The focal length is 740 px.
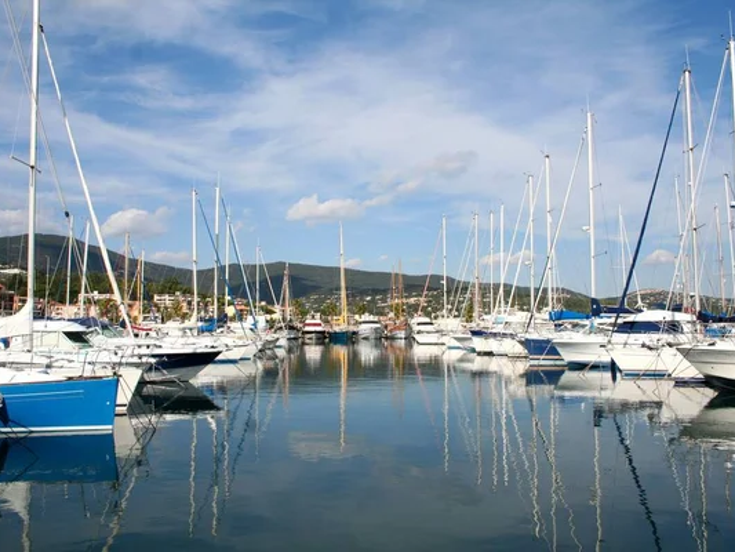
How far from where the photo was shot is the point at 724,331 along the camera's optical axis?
38.2 meters

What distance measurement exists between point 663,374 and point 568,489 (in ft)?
78.2

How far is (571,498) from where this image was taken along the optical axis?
1357 cm

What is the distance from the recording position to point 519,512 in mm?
12724

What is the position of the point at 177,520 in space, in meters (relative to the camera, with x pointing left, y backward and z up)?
(3.14, -12.23, -4.05)

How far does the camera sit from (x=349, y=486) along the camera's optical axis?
14.5m

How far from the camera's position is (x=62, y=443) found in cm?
1827

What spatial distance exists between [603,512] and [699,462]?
5.11 metres

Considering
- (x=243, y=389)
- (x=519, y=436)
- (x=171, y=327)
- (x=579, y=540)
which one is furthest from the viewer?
(x=171, y=327)

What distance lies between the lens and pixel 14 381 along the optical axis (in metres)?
18.9

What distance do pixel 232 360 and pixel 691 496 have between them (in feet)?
119

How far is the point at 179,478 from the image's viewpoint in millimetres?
15205

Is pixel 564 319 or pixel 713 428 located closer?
pixel 713 428

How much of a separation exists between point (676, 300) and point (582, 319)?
10758 mm

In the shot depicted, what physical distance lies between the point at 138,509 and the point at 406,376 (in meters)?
27.7

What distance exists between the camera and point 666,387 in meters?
32.1

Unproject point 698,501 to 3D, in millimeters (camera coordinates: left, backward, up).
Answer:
(-5885, -13402, -4013)

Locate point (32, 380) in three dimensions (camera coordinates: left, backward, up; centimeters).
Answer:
(864, -1899, -269)

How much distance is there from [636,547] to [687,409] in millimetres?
15760

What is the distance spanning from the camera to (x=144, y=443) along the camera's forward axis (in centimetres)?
1883

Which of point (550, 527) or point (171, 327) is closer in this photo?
point (550, 527)

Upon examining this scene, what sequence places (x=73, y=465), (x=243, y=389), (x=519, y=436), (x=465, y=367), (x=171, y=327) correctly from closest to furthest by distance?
(x=73, y=465) < (x=519, y=436) < (x=243, y=389) < (x=465, y=367) < (x=171, y=327)

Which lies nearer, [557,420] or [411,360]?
[557,420]
